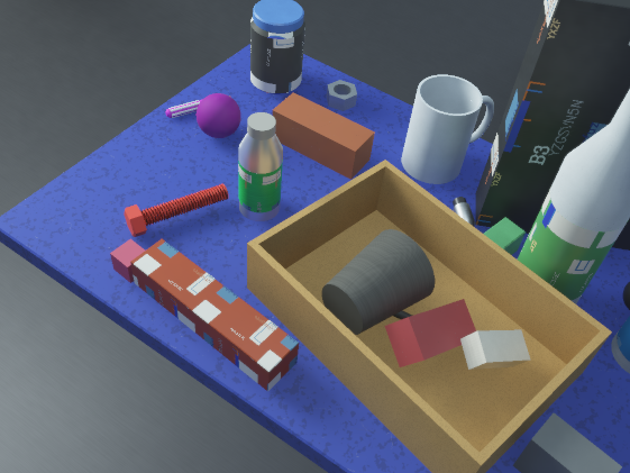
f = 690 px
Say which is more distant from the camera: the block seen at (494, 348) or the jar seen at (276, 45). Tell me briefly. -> That would be the jar.
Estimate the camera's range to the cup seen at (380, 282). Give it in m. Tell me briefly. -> 0.670 m, roughly.
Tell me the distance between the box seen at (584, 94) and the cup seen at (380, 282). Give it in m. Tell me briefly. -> It's about 0.273 m.
